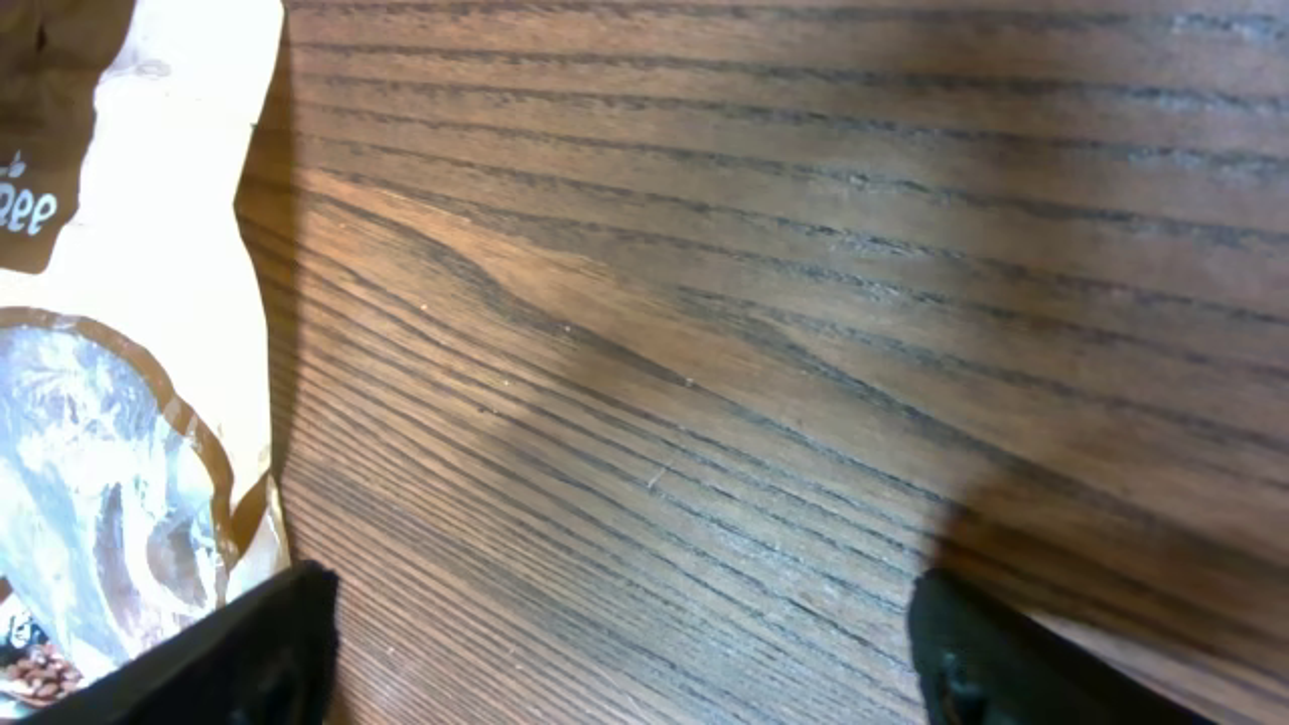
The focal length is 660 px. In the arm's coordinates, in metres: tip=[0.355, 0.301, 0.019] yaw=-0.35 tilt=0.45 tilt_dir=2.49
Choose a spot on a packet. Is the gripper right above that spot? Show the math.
Packet: pixel (135, 77)
Where the gripper would land: (698, 516)
Offset right in the picture ≈ -0.125 m
Offset up in the picture ≈ 0.078 m
Picture right, in the arm's axes = (cos(yaw), sin(yaw)) = (cos(-0.35), sin(-0.35)) = (0.939, -0.343)
Picture up, in the arm's axes = (-sin(yaw), cos(yaw)) = (0.343, 0.939)
Move = offset right × picture right + offset up × picture up = -0.125 × (0.939, -0.343) + 0.078 × (0.343, 0.939) = (-0.091, 0.116) m
Goal = tip + move = (0.355, 0.301) + (-0.091, 0.116) = (0.264, 0.417) m
Length of the move = √((-0.091)² + 0.116²) = 0.147 m
Lined up (within 0.02 m)? 0.147 ≥ 0.02, so no
